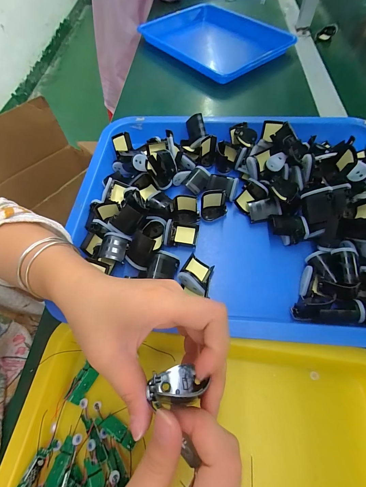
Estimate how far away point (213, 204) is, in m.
0.309
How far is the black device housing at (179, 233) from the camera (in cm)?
31.1
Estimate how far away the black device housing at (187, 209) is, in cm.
31.2
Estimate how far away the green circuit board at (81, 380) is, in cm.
23.2
